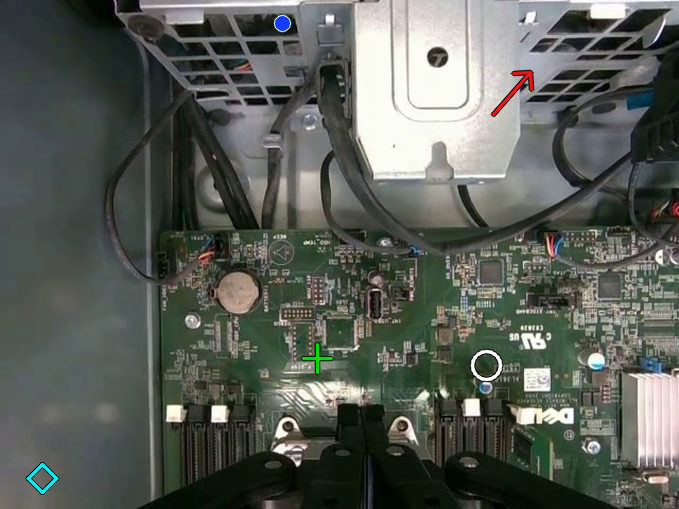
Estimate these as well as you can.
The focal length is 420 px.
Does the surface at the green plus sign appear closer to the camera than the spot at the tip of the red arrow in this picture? No.
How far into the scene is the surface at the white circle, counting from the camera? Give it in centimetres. Approx. 20.5 centimeters.
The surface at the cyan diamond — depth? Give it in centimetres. Approx. 12.9 centimeters.
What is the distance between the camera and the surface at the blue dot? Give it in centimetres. Approx. 13.7 centimeters.
